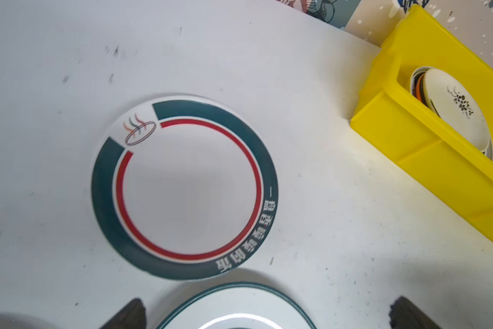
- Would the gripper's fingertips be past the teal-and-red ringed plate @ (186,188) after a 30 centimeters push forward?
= Yes
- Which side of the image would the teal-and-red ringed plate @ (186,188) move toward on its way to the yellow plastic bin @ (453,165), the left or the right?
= right
